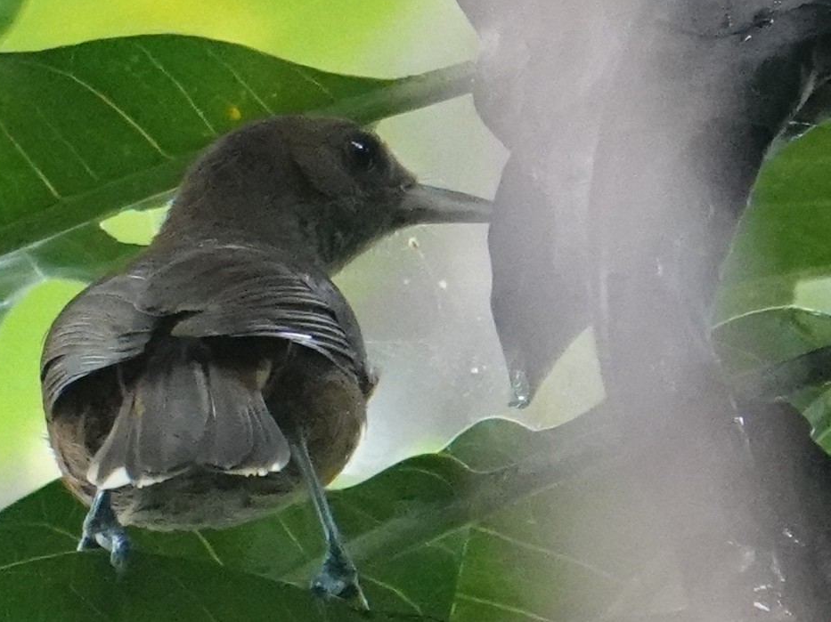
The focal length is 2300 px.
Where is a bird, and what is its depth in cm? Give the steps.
Pixel: (232, 342)
Edges: (113, 563), (361, 128)
Apparent size = sqrt((361 - 113)^2 + (563 - 128)^2) = 501 px
Real size ≈ 6.3 cm
Depth = focal length * real size / apparent size = 2300 * 6.3 / 501 = 28.9 cm
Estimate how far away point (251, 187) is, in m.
0.366
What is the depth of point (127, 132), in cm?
30.2
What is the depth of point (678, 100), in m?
0.253
